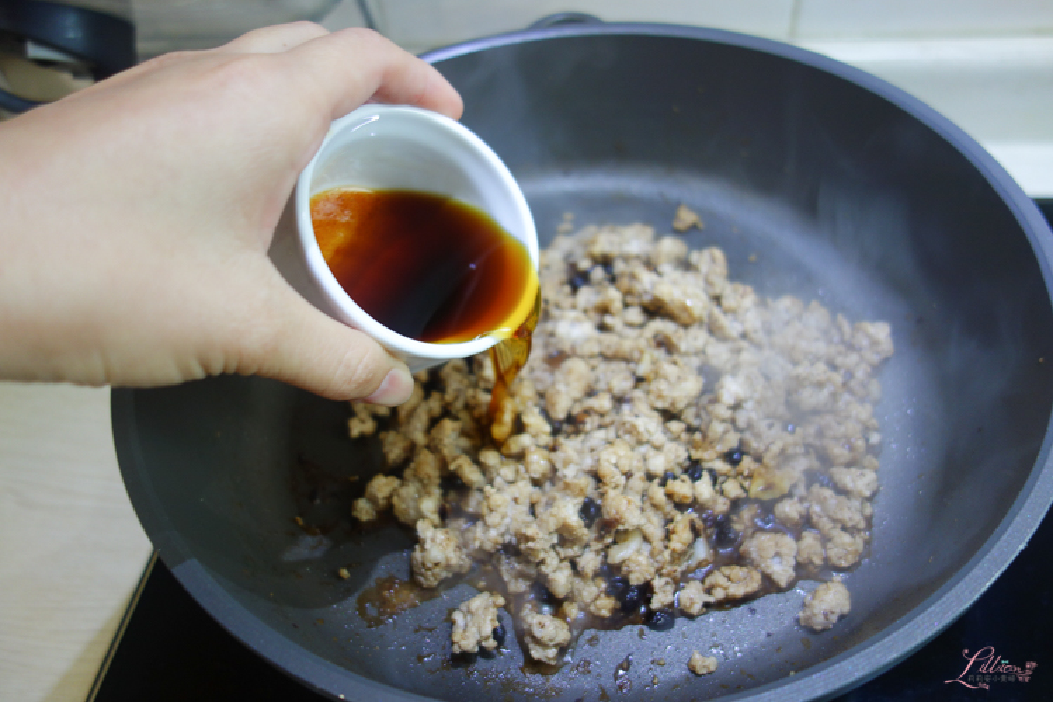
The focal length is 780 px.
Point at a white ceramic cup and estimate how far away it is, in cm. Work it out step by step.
Position in the image: (419, 170)
Edges: (410, 108), (410, 369)
Apparent size = 369 - 108 = 261 px
Physical size: about 6.9 cm
Distance = focal length * physical size / apparent size = 780 * 6.9 / 261 = 20.6 cm
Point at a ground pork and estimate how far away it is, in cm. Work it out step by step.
Position in the image: (639, 448)
Edges: (353, 511), (879, 389)
Apparent size = sqrt((879 - 353)^2 + (511 - 389)^2) = 540 px
Physical size: about 16.4 cm
Distance = focal length * physical size / apparent size = 780 * 16.4 / 540 = 23.7 cm
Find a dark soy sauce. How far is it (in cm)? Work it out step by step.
Position in the image: (426, 264)
Edges: (310, 214), (532, 306)
Apparent size = sqrt((532 - 310)^2 + (306 - 214)^2) = 240 px
Physical size: about 6.5 cm
Distance = focal length * physical size / apparent size = 780 * 6.5 / 240 = 21.1 cm
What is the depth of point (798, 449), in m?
0.236
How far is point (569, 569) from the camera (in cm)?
21.9
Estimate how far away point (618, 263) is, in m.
0.279
